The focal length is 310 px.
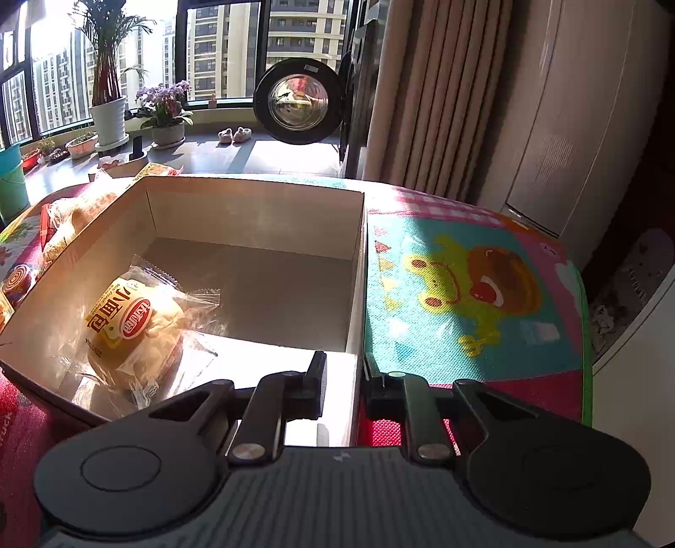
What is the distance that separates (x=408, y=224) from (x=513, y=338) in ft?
0.542

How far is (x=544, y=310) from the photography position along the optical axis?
26.5 centimetres

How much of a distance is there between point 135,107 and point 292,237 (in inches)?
112.80

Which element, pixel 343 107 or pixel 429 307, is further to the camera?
pixel 343 107

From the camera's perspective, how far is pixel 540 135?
19.26 inches

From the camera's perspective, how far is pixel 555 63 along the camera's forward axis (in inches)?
15.22

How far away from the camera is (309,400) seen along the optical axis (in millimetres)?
90

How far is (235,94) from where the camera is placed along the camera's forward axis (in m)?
2.177

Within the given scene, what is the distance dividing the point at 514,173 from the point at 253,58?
2.378 m

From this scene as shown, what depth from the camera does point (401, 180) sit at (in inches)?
30.68

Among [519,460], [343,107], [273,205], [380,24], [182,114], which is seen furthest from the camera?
[182,114]

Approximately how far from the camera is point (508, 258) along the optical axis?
314 mm

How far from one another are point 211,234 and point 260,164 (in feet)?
5.531

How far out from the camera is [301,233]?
0.860 feet

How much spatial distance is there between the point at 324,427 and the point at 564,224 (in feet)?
2.103

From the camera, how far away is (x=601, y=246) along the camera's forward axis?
581 mm

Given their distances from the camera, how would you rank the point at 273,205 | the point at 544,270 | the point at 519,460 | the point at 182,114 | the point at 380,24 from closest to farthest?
the point at 519,460, the point at 273,205, the point at 544,270, the point at 380,24, the point at 182,114

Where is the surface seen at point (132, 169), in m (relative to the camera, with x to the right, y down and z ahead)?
(-0.758, -0.413, 0.889)

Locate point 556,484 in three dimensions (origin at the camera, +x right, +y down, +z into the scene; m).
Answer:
(0.039, 0.037, 0.039)

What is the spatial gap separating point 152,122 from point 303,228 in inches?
93.99

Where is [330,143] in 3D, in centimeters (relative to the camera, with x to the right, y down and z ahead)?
(-9.3, -95.7, 197.8)

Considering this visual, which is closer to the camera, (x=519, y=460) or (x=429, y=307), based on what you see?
(x=519, y=460)

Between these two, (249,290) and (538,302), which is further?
(538,302)
